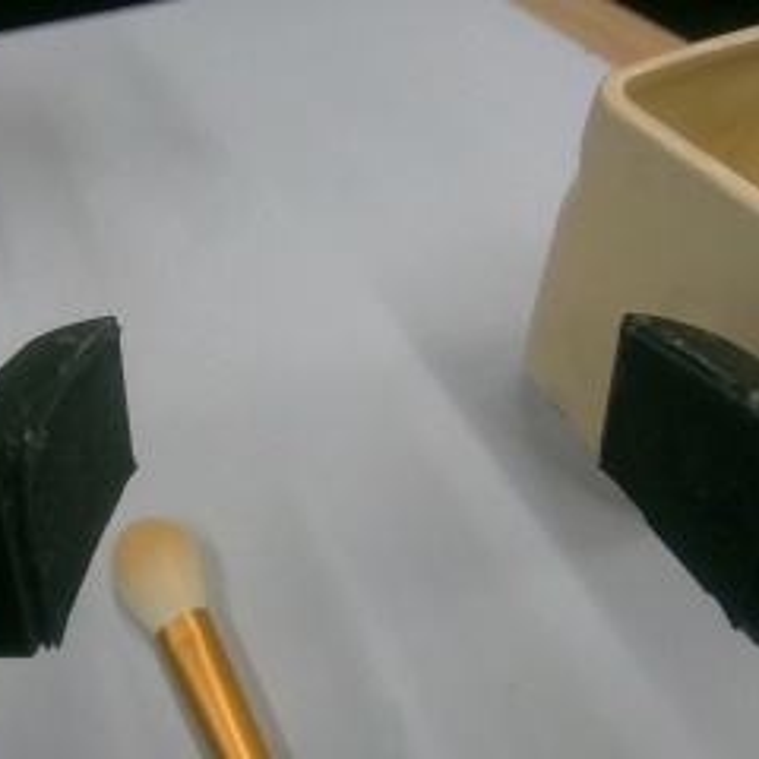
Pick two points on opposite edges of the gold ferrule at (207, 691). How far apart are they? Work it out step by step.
Real size ~ 1.4 cm
Edges: (187, 701), (237, 679)
Size in pixels = sqrt((237 - 187)**2 + (701 - 679)**2) = 55 px
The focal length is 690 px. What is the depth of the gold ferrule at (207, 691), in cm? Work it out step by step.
Distance = focal length * real size / size in pixels = 690 * 1.4 / 55 = 17.6 cm
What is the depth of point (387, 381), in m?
0.257
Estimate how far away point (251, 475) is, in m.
0.231
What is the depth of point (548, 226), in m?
0.313
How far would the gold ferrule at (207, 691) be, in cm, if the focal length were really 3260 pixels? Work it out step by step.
Distance = focal length * real size / size in pixels = 3260 * 1.4 / 55 = 83.0 cm
